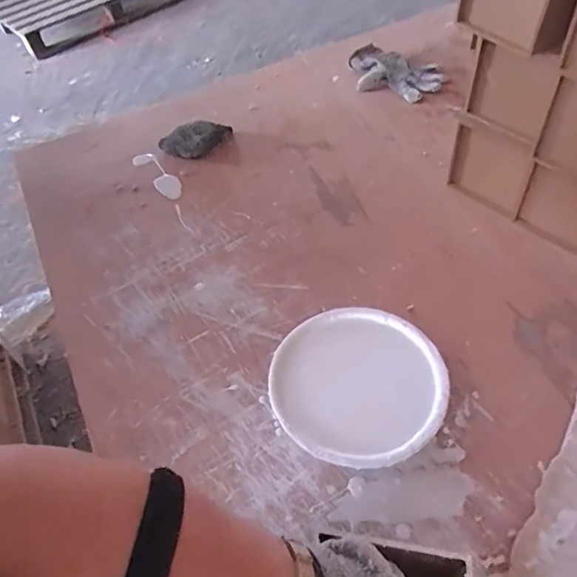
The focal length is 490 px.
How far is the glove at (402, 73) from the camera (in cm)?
91.5
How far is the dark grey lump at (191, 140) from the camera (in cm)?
83.5
